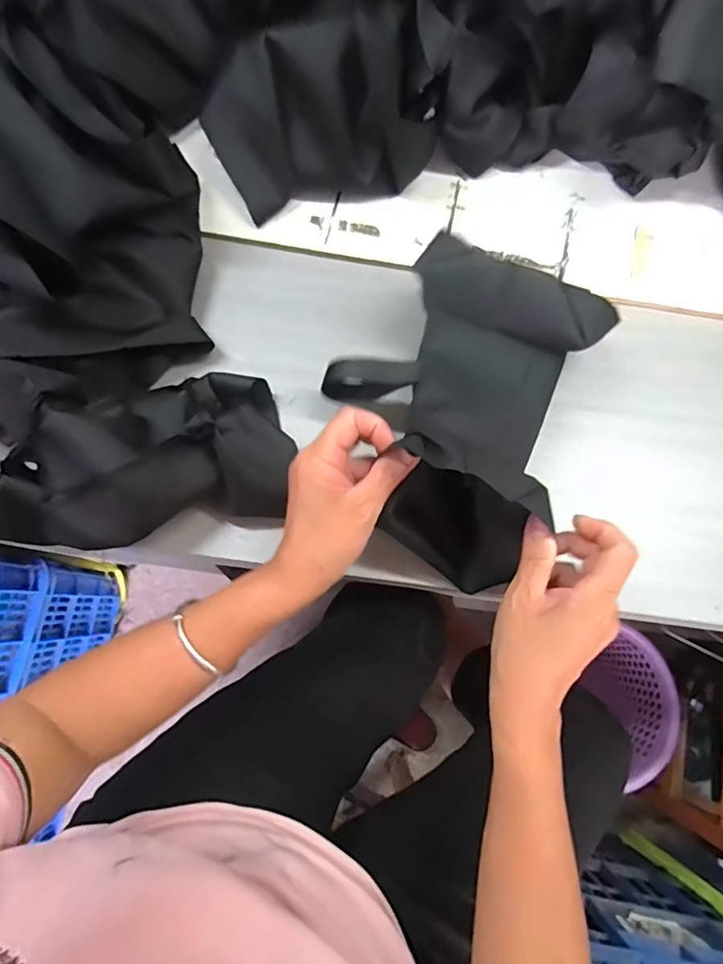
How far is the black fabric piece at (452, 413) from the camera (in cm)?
38.7
